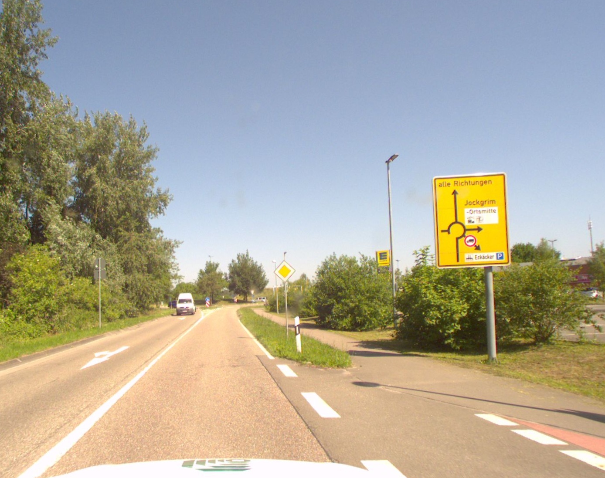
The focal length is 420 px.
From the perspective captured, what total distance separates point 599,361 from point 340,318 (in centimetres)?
1267

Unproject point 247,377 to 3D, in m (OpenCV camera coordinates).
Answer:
(-1.08, 2.63, 7.89)

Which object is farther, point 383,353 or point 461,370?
point 383,353

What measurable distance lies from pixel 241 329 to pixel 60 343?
9680mm

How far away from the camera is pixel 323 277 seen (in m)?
24.1

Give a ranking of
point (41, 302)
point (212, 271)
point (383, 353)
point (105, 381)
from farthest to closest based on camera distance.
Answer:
point (212, 271) → point (41, 302) → point (383, 353) → point (105, 381)

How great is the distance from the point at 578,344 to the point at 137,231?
36.3 meters

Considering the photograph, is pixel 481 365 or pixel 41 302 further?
pixel 41 302

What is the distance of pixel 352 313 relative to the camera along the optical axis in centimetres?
2247

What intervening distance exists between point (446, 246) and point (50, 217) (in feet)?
96.3

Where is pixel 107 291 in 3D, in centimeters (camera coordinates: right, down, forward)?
(-1399, 354, 2794)

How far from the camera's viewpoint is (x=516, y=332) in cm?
1508

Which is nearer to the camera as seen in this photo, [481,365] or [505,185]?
[481,365]

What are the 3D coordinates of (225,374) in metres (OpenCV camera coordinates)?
(-1.54, 2.66, 8.03)

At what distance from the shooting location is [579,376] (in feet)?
30.2

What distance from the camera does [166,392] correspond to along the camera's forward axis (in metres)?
6.36

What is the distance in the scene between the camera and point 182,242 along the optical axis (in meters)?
44.1

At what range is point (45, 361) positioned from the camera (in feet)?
32.0

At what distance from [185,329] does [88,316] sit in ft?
24.7

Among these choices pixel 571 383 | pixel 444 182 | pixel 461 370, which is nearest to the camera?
pixel 571 383

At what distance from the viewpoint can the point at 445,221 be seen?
37.3ft

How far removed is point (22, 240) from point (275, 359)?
2406cm

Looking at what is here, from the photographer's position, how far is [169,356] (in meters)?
10.6
